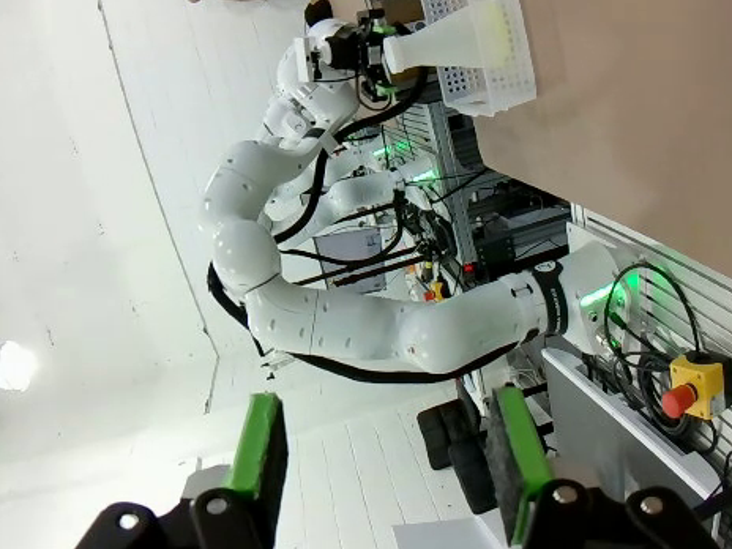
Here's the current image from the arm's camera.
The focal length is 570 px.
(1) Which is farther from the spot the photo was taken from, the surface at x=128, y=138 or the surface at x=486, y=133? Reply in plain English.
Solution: The surface at x=128, y=138, it's more distant.
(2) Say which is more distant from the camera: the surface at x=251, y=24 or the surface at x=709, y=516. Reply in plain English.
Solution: Looks like the surface at x=251, y=24.
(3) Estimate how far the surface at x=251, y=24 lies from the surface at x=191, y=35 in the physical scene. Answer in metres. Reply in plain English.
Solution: ~0.47 m
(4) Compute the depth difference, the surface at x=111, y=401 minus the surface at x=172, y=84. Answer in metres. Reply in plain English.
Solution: 0.78 m.
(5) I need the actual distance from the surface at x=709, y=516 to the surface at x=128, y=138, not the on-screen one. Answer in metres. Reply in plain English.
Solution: That's roughly 4.47 m.
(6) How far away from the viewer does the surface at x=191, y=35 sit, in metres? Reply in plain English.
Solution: It's about 4.00 m away.
